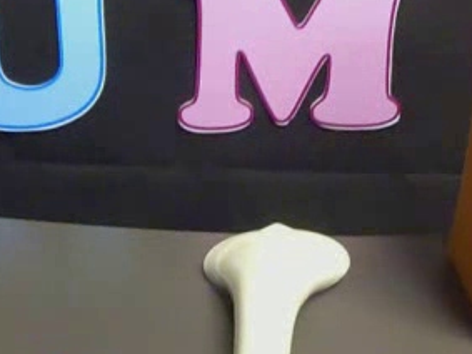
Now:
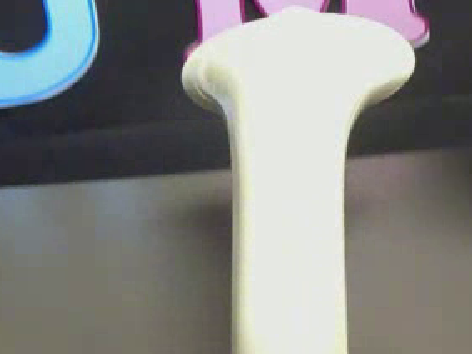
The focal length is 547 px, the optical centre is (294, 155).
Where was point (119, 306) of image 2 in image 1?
[118, 339]
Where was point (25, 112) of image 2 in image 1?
[25, 139]
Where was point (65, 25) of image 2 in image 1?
[75, 67]
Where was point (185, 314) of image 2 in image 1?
[171, 351]
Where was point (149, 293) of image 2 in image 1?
[142, 331]
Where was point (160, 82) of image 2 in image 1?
[152, 131]
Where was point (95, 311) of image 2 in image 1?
[99, 341]
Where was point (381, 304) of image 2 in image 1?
out of view
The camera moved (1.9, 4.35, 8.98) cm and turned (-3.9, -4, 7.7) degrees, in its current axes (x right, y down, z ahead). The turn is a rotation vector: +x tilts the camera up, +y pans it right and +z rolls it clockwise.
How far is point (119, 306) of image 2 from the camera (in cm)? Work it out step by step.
Same point in image 1: (118, 339)
Lens distortion: too large to triangulate
Depth ≈ 29.8 cm
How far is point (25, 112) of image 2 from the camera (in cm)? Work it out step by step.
Same point in image 1: (25, 139)
Lens distortion: too large to triangulate
Depth ≈ 74.2 cm
